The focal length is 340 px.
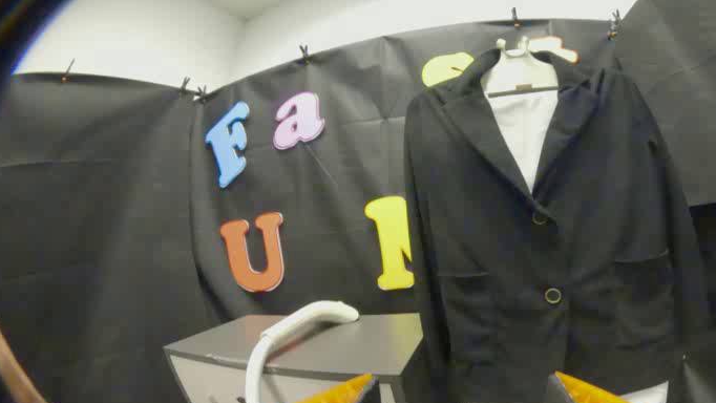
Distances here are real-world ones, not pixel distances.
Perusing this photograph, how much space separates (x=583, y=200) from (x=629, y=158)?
4.51 inches

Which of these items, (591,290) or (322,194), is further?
(322,194)

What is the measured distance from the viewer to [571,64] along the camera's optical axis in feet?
1.558

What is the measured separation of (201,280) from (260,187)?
20.40 inches

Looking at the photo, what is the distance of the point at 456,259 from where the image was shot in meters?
0.486

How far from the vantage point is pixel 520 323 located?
1.363ft

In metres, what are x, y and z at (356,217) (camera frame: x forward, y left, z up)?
(1.079, 0.006, -0.058)

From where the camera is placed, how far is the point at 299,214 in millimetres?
1168

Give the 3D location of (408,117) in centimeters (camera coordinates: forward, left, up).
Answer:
(60.2, -8.4, 17.8)

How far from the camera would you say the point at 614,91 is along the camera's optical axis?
0.426 metres

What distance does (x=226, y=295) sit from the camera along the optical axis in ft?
4.083

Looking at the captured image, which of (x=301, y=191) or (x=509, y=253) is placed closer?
(x=509, y=253)

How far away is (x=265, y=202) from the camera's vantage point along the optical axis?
122.7 centimetres

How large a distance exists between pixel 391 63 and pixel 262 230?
2.611 feet

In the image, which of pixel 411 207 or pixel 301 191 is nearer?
pixel 411 207

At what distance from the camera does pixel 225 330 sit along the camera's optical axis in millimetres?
730

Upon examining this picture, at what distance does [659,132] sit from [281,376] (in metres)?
0.778
